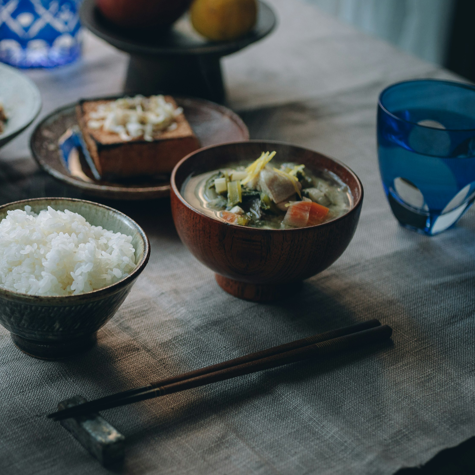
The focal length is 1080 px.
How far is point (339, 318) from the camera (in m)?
0.69
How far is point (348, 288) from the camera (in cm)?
71.6
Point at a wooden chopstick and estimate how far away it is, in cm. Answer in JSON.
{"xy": [240, 366], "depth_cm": 63.0}
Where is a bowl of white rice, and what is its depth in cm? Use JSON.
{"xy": [52, 269], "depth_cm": 61.4}
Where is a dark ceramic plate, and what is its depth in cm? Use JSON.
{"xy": [140, 188], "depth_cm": 77.6}
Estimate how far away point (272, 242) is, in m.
0.64
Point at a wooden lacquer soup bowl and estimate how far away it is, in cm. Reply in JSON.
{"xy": [256, 246], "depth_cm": 64.4}
